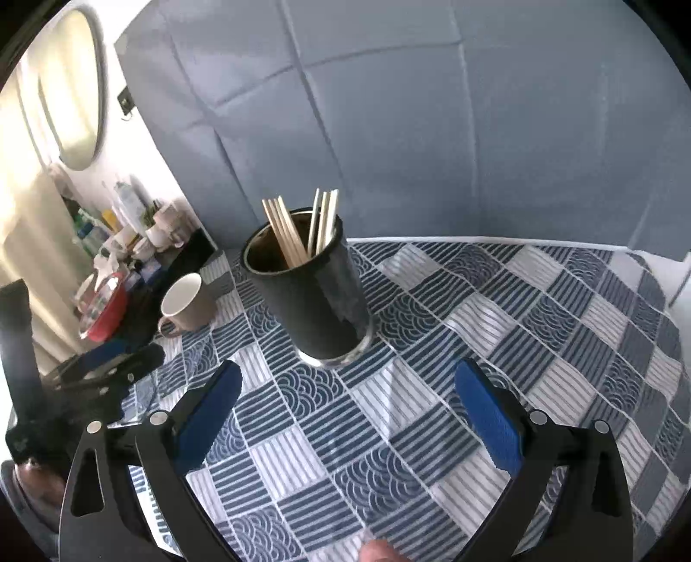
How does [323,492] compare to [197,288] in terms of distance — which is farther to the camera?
[197,288]

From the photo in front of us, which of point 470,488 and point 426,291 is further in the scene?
point 426,291

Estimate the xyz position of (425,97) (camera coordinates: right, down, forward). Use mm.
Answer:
(101, -237, 258)

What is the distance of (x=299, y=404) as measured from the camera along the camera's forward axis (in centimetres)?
30.1

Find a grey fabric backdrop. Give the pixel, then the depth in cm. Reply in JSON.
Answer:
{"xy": [389, 130], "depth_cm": 30.9}

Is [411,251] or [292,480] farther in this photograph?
[411,251]

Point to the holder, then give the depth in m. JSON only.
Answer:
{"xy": [311, 290], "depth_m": 0.236}

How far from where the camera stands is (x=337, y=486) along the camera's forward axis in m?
0.222

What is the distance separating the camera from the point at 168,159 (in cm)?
43.2

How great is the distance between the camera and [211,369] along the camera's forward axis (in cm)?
37.0

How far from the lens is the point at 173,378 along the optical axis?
0.372 m

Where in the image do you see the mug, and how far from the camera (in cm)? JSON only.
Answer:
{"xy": [188, 305], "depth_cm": 38.5}

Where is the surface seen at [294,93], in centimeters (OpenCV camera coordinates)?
(-7.0, -27.1, 29.3)

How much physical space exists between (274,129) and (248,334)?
0.325 meters

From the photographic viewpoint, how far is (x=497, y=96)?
222mm

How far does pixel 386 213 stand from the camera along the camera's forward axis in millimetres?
420

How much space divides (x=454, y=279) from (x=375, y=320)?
13.2 centimetres

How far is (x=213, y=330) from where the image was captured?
16.63 inches

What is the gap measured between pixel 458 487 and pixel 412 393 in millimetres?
122

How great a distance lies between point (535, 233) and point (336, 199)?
13.60 inches

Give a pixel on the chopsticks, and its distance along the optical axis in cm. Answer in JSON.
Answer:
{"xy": [314, 225], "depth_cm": 28.0}
